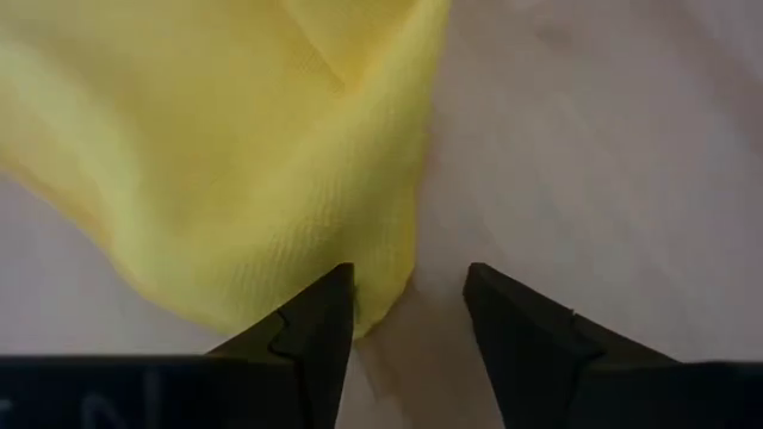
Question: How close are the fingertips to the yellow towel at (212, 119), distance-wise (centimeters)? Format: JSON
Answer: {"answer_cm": 9}

